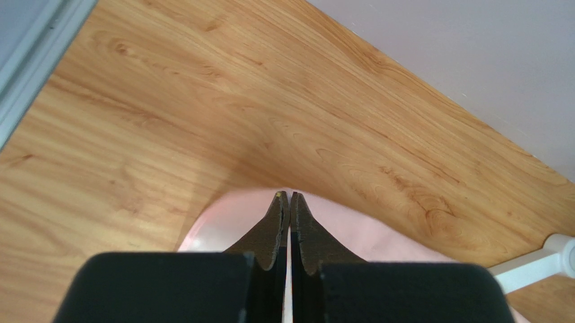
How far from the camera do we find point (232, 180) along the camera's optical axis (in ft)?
0.970

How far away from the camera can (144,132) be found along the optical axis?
27.3 centimetres

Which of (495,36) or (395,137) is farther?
(395,137)

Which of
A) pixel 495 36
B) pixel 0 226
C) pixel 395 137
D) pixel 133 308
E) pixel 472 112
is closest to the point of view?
pixel 133 308

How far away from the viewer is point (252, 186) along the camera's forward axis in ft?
0.989

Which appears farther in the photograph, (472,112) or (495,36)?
(472,112)

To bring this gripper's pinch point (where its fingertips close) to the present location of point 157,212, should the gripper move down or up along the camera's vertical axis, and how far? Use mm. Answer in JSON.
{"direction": "down", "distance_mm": 27}

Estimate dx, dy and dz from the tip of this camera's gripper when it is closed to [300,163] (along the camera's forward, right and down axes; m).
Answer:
(0.169, 0.010, -0.020)

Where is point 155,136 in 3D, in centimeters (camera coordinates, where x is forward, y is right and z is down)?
(27.6, -12.9, -2.7)

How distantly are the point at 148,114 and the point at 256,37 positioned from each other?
136 millimetres

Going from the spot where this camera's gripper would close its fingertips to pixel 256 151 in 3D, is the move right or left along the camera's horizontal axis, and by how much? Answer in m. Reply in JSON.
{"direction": "left", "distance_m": 0.036}

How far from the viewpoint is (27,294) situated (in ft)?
0.791

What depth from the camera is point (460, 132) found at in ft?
1.271

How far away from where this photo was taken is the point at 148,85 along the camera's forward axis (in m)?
0.276

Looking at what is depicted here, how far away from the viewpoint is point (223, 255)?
1.33 inches

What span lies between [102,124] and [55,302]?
15.9 cm

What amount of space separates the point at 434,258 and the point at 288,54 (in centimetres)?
30.2

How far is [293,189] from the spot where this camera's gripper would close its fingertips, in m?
0.166

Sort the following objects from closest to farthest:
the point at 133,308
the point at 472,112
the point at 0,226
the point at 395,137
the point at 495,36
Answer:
the point at 133,308
the point at 0,226
the point at 495,36
the point at 395,137
the point at 472,112

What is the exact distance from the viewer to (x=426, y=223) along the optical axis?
1.200 ft

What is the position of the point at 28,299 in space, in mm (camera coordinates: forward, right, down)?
(241, -220, 113)

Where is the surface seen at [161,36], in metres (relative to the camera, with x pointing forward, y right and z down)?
(0.281, -0.126, -0.124)

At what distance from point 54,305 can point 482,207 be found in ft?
1.609

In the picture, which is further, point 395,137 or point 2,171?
point 395,137

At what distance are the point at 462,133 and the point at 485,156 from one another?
51mm

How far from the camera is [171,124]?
0.920 feet

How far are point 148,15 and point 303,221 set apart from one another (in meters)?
0.278
